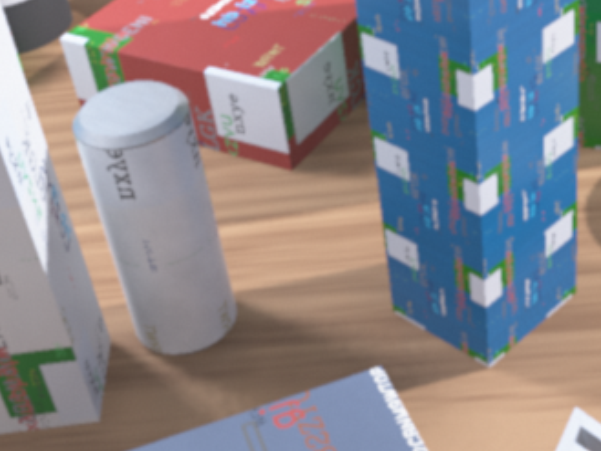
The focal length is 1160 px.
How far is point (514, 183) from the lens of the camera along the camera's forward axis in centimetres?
50.3

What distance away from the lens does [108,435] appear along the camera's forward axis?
0.553 meters

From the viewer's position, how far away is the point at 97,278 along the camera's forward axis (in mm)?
648

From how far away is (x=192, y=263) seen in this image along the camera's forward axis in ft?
1.817

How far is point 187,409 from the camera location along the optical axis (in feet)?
1.834

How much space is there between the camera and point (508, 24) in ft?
1.495

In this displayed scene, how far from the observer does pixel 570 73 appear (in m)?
0.501

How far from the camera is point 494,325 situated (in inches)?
21.22
